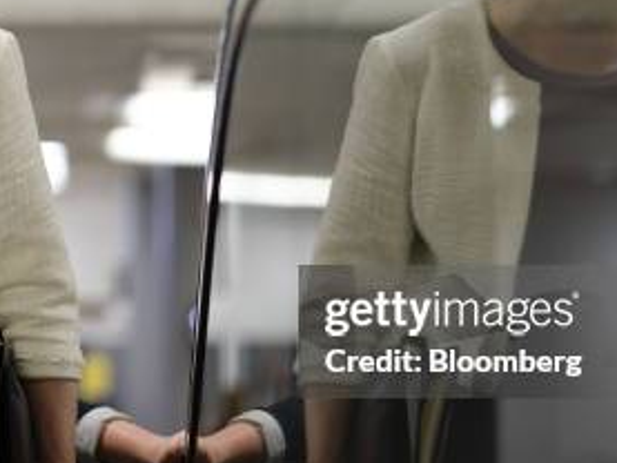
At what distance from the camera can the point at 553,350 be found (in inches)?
98.9

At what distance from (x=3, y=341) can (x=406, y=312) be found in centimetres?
47

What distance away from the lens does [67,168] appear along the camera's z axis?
10.00 feet

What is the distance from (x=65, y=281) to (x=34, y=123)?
194 mm

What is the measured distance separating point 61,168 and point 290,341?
17.9 inches

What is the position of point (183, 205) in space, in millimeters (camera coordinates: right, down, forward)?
(-161, -33, 3123)

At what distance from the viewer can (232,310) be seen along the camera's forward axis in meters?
2.91

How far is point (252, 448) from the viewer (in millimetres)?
2850

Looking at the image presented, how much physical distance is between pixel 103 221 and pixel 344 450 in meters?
0.61

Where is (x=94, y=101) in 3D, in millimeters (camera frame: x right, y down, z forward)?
(-273, -166, 3081)

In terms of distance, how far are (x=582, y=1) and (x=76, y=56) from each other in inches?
33.5

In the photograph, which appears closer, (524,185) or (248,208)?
(524,185)

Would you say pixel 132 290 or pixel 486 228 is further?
pixel 132 290

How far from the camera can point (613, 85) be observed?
2.42m

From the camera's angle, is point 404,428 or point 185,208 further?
point 185,208

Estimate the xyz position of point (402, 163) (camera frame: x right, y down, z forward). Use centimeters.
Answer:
(10, -7, 257)

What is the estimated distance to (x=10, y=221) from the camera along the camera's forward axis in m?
2.76

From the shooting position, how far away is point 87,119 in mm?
3071

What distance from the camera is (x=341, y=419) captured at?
2628mm

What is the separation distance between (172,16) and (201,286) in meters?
0.36

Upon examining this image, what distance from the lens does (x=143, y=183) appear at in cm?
313
